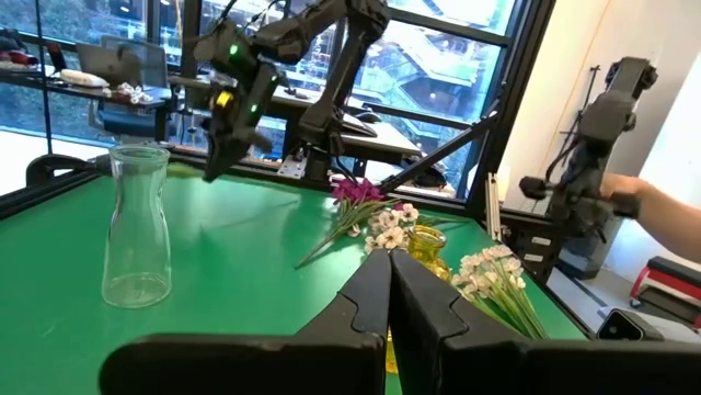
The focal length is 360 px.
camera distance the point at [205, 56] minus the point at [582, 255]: -2991mm
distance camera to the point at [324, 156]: 787mm
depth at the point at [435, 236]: 328mm
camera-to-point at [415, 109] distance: 3629mm
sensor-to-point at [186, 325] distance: 335mm
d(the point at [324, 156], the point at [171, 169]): 319mm
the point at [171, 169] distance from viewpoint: 728mm
